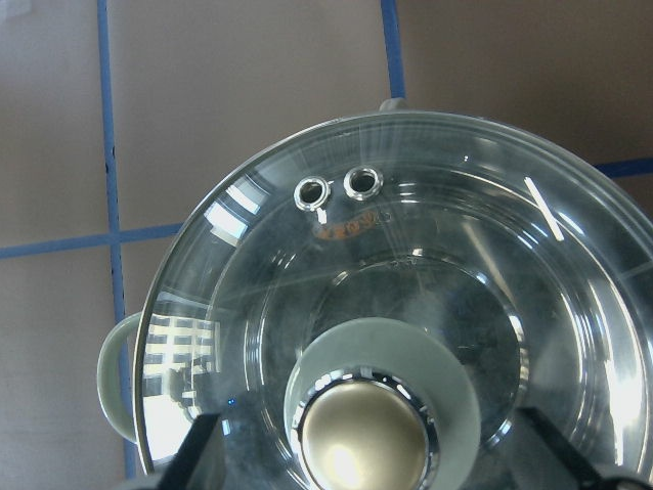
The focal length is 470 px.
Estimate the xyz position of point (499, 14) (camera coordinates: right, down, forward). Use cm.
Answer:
(11.9, -15.8, 32.0)

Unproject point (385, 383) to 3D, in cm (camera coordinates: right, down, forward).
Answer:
(1.7, 4.0, 13.7)

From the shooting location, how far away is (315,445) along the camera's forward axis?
139 millimetres

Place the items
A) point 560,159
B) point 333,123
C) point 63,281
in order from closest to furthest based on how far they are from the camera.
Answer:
1. point 560,159
2. point 333,123
3. point 63,281

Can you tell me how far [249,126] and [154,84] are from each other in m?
0.10

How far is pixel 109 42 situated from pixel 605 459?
17.96 inches

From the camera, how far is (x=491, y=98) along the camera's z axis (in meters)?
0.32

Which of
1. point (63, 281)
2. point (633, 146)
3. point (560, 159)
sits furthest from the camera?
point (63, 281)

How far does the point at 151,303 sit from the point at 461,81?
0.25 m

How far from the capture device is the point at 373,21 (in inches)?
13.57

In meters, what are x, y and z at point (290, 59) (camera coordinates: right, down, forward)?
(-0.028, -0.142, 0.361)

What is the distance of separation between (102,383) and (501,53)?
0.32 meters

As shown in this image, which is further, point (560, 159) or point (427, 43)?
point (427, 43)

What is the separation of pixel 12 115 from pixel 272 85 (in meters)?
0.26

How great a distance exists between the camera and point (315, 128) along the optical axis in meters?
0.20

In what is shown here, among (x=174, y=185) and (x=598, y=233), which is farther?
(x=174, y=185)

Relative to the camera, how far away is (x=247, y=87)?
37.0 centimetres

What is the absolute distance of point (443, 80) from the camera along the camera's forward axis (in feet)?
1.08

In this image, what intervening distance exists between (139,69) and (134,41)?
2.5 cm

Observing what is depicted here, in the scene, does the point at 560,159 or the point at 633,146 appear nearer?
the point at 560,159

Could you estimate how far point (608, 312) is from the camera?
0.19m

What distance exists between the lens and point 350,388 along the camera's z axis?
0.14m

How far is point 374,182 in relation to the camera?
8.54 inches
